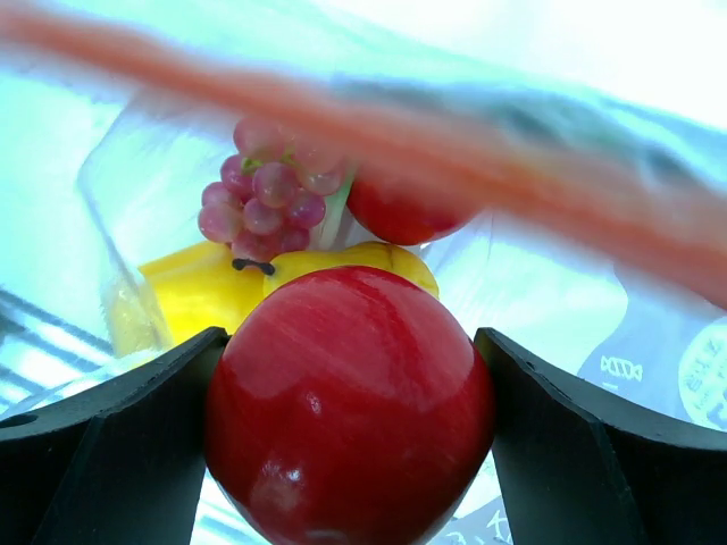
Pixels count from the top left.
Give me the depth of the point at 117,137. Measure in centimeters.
26.4 cm.
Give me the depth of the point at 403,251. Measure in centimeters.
22.4 cm.
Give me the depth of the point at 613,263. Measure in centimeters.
27.0 cm.
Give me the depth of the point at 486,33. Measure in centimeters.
25.3 cm.
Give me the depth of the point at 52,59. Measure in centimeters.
25.8 cm.
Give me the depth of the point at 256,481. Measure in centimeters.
8.8 cm.
